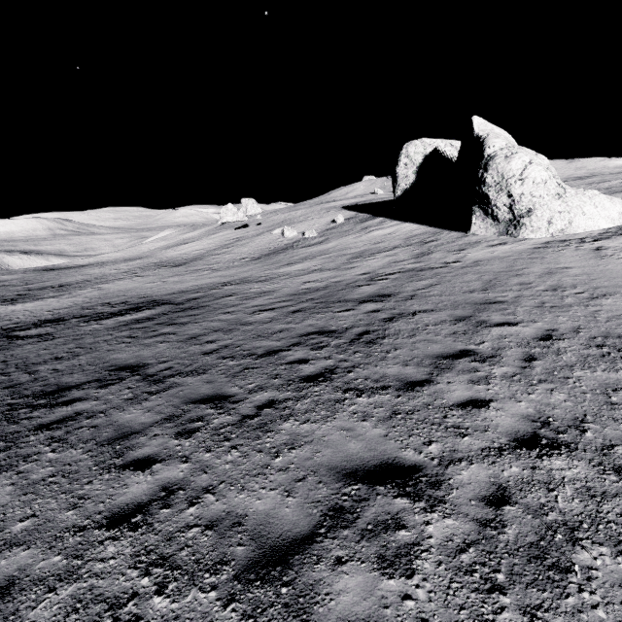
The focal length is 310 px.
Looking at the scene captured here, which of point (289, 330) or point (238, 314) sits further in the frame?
point (238, 314)

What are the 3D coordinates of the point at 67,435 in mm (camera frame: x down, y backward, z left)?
(2491, -6203, 4856)

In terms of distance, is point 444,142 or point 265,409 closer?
point 265,409

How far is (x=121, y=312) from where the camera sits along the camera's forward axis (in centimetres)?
1877

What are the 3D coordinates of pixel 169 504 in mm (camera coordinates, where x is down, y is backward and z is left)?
(2652, -4254, 1934)

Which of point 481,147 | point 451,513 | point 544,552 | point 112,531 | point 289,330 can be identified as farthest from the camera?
point 481,147

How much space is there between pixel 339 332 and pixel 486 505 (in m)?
6.32

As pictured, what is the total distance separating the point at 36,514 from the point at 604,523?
7.13 m

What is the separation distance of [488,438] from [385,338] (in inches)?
168

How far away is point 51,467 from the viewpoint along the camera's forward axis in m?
5.29

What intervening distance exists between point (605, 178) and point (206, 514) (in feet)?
128

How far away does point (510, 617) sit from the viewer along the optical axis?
2.73 meters

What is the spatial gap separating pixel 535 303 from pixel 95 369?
14.0 meters

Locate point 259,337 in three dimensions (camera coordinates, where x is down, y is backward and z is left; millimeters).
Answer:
(896, -10422, 1742)

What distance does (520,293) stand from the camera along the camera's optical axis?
35.6 ft

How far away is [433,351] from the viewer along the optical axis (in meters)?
7.72

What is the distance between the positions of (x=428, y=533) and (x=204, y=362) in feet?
23.4

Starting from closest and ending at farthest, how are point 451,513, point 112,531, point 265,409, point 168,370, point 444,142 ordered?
1. point 451,513
2. point 112,531
3. point 265,409
4. point 168,370
5. point 444,142

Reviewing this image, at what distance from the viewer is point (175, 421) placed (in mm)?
6230

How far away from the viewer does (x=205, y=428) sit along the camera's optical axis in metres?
5.89

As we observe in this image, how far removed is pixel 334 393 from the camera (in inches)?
256

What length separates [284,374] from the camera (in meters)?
7.56

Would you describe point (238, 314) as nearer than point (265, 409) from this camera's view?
No
